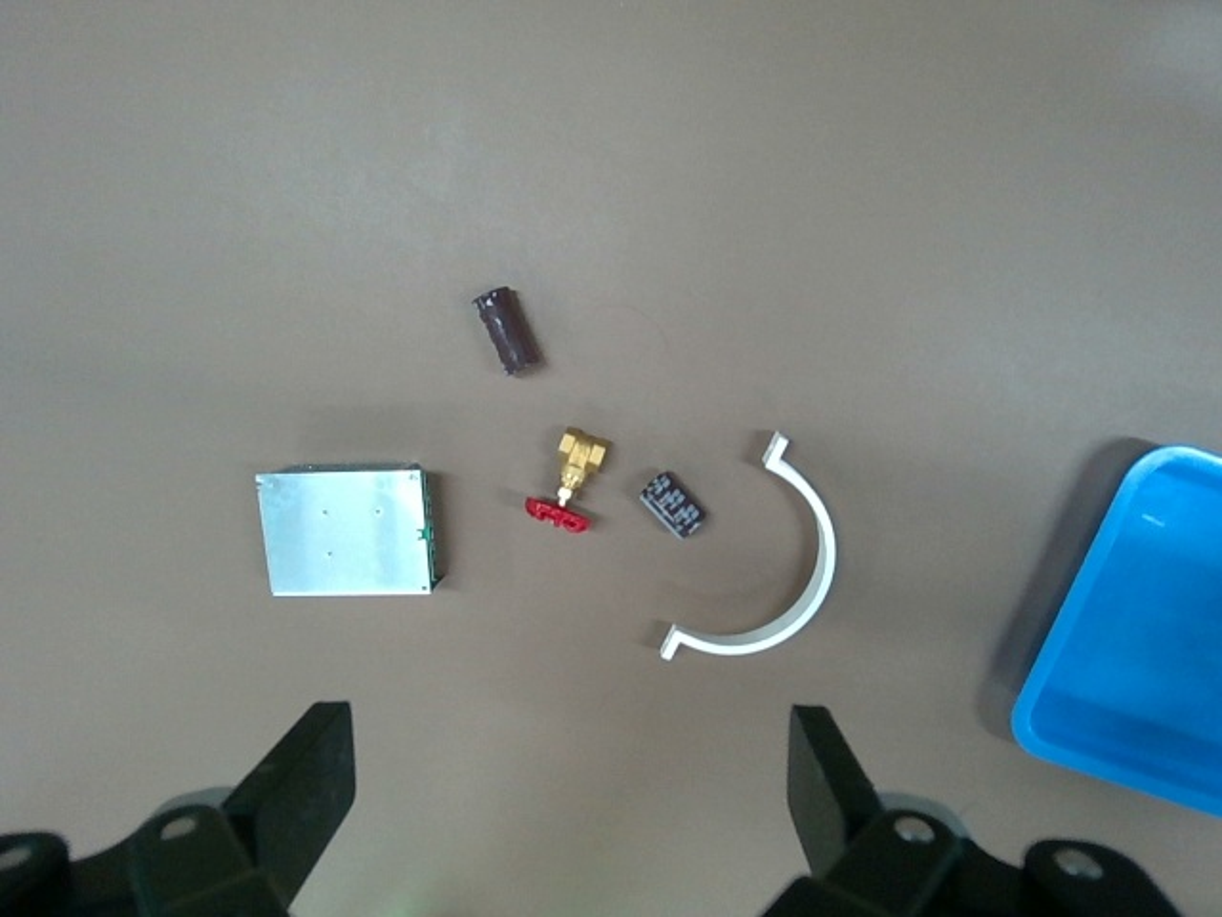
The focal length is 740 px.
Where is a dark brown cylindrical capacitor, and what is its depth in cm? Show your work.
Location: (499, 306)
Edges: (491, 291), (526, 367)
Span in the image = √((526 − 491)² + (367 − 291)²) = 84 px
True span ≈ 6.1 cm
Depth = focal length × true span ÷ span in the image = 740 × 6.1 ÷ 84 = 53.7 cm
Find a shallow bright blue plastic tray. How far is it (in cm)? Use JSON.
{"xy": [1117, 705], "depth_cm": 59.8}
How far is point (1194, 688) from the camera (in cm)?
59.3
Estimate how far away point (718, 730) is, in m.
0.623
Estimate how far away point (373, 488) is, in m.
0.560
